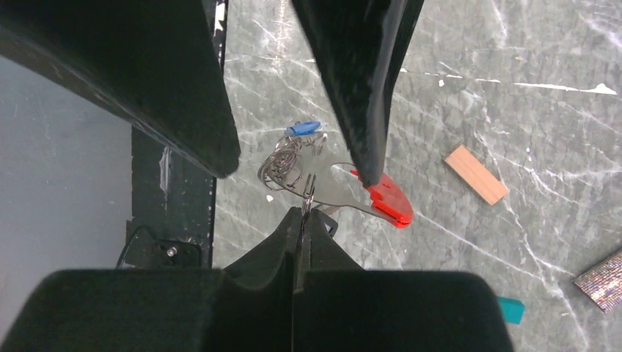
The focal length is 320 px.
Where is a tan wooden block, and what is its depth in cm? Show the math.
Location: (474, 172)
Edges: (452, 152), (500, 198)
Size in pixels = sqrt((500 - 452)^2 + (198 - 152)^2) = 66 px
Actual size: about 7.4 cm
Depth = focal length * actual size / size in pixels = 320 * 7.4 / 66 = 35.9 cm
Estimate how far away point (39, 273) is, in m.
0.483
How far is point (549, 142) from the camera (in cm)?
34.7
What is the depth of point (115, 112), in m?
0.087
